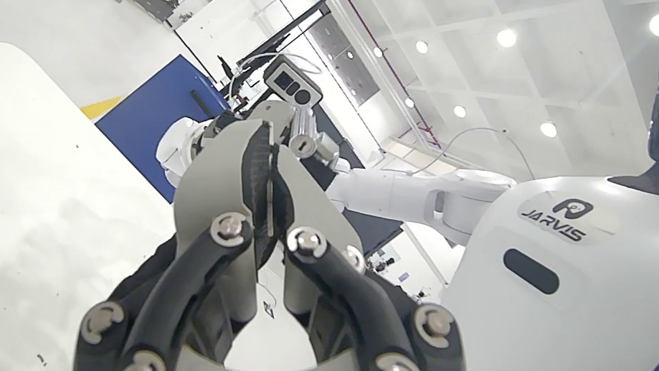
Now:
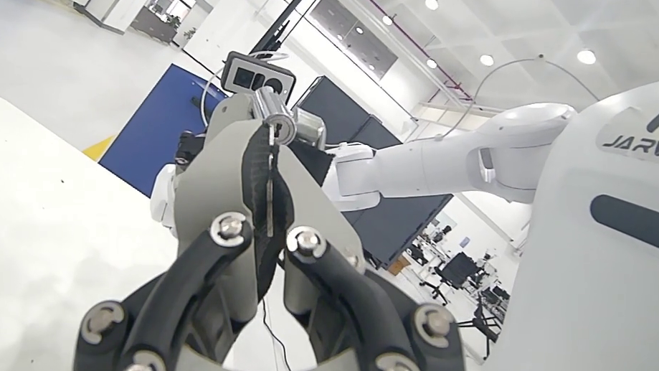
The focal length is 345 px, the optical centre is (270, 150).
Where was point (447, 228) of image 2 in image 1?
[391, 260]
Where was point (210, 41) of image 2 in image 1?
[204, 30]
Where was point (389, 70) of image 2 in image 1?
[369, 99]
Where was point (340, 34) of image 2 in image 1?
[331, 54]
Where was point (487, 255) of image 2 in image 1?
[423, 290]
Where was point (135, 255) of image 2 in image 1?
[131, 225]
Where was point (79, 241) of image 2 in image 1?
[88, 204]
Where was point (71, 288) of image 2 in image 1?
[82, 243]
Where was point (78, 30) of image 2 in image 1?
out of view
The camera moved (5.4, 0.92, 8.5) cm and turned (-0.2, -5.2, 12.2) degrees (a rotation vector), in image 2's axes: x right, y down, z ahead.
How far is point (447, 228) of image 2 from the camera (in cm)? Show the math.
Same point in image 1: (391, 260)
Lens distortion: small
Corrected for the turn = (391, 260) rotated by (0.2, 5.2, -12.2) degrees = (449, 231)
Disparity in y = 231 - 228 = 3 px, too small to triangulate
Depth ≈ 545.2 cm
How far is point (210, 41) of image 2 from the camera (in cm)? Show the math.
Same point in image 1: (204, 30)
Lens distortion: small
Corrected for the turn = (204, 30) rotated by (0.2, 5.2, -12.2) degrees = (212, 44)
Disparity in y = 44 - 41 = 3 px, too small to triangulate
Depth ≈ 677.9 cm
